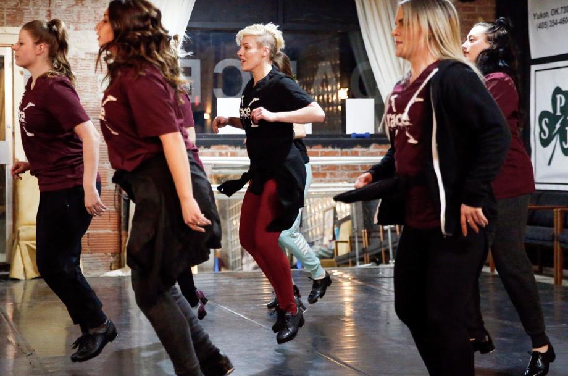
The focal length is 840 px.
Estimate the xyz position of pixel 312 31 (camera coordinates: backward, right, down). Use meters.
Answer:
(-8.53, 0.29, -1.59)

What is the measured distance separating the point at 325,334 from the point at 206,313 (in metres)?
0.92

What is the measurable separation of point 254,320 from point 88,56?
3.73 meters

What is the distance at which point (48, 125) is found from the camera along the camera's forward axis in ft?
12.0

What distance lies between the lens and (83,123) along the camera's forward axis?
3.56 meters

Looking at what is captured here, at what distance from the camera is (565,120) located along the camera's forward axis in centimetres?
775

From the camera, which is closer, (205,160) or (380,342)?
(380,342)

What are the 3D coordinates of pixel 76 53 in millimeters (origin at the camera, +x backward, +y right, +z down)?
(-7638, -1895, -1228)

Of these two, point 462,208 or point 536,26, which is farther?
point 536,26

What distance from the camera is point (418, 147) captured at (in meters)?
2.69

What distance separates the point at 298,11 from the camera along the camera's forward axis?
8487mm

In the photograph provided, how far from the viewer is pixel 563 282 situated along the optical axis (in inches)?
270

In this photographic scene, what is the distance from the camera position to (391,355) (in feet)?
13.1

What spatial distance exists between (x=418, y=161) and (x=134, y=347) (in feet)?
6.97

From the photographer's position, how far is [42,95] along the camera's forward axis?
3619mm

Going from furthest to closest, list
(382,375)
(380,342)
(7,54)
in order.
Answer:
1. (7,54)
2. (380,342)
3. (382,375)

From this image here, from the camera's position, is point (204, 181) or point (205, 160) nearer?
point (204, 181)

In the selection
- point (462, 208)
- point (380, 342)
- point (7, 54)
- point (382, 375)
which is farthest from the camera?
point (7, 54)

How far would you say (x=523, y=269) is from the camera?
3.69 m

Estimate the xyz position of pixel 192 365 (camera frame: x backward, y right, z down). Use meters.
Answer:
(-2.79, -0.30, 0.59)

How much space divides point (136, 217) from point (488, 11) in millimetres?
6874

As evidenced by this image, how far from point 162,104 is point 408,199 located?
2.79ft

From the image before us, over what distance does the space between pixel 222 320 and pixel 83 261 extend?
124 inches
